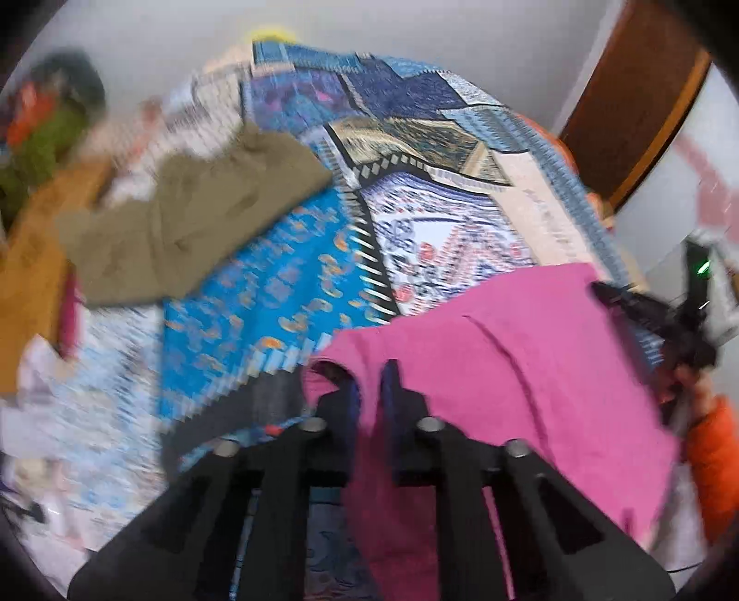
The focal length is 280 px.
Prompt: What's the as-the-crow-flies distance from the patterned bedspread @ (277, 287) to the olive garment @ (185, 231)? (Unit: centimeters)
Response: About 18.8 cm.

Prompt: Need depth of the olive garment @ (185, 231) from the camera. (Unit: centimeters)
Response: Estimated at 26.8 cm.

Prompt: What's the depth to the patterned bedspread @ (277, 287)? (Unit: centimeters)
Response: 17.9 cm.

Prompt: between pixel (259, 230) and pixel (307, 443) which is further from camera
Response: Pixel (259, 230) sits farther back.

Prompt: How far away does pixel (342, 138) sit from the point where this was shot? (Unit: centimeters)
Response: Somewhere near 27.9 cm.

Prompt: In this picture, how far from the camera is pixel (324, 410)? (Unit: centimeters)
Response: Its depth is about 9.0 cm.

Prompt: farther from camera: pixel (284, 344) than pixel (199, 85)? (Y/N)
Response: N.

